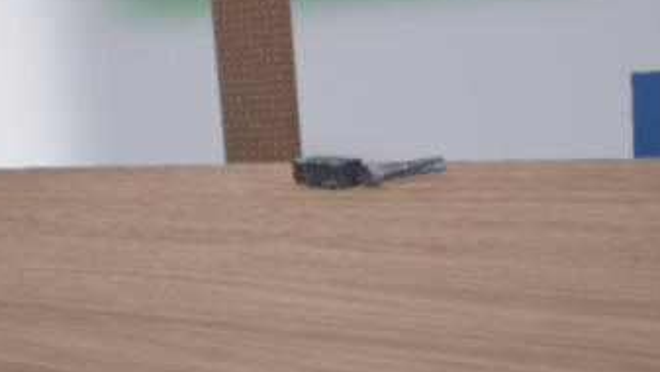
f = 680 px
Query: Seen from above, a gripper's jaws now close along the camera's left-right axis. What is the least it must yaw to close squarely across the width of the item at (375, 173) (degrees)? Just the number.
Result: 60
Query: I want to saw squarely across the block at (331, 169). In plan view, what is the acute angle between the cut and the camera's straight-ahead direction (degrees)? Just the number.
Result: 46
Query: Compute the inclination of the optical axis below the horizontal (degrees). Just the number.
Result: 10
